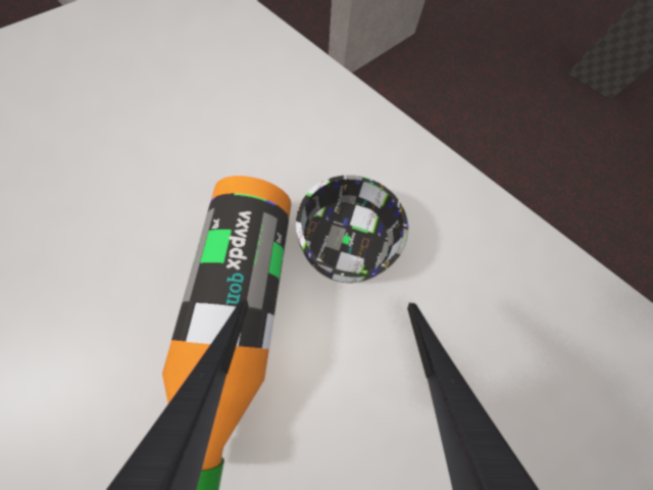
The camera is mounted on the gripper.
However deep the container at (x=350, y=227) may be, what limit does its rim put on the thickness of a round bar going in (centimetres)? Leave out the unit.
8.2
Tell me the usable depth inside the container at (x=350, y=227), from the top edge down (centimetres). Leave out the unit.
3.2
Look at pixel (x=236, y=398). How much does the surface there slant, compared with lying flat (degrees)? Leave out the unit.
52
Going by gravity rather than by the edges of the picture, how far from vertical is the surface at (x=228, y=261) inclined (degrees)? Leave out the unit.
87
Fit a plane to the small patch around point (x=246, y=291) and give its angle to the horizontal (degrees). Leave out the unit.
30
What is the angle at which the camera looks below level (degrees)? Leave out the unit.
68
